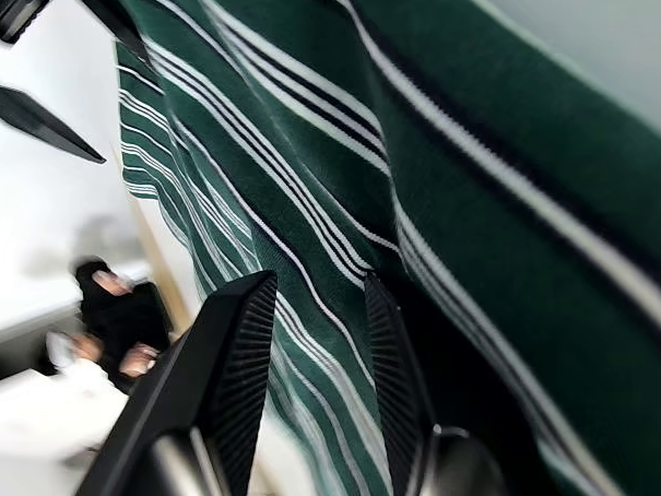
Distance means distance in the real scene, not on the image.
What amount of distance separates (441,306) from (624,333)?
1.16 inches

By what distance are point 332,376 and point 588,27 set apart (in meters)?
0.119

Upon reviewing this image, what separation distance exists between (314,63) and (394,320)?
2.40 inches

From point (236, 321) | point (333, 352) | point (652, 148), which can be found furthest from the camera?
point (333, 352)

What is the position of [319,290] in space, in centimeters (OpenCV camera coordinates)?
(-0.4, 1.5, 11.6)

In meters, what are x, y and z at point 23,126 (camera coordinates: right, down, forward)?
(-0.156, -0.062, 0.169)

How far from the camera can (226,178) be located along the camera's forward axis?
138 millimetres

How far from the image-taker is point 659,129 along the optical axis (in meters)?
0.043

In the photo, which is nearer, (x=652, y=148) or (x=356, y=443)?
(x=652, y=148)

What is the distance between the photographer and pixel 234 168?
132 millimetres

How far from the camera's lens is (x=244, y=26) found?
0.287 ft

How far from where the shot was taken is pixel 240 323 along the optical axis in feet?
0.220

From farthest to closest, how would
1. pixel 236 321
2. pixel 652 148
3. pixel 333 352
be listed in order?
pixel 333 352
pixel 236 321
pixel 652 148

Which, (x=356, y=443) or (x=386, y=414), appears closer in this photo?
(x=386, y=414)

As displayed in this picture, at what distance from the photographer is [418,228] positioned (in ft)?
0.228

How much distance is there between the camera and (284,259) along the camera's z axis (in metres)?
0.125

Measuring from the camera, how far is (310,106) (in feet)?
0.281

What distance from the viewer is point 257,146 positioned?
0.390 feet

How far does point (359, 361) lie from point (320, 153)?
0.068 metres

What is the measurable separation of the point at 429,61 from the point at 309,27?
31 millimetres

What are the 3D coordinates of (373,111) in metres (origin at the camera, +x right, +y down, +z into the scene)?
(0.010, -0.030, 0.076)

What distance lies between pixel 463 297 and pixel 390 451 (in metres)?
0.035

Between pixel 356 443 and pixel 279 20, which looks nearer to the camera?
pixel 279 20
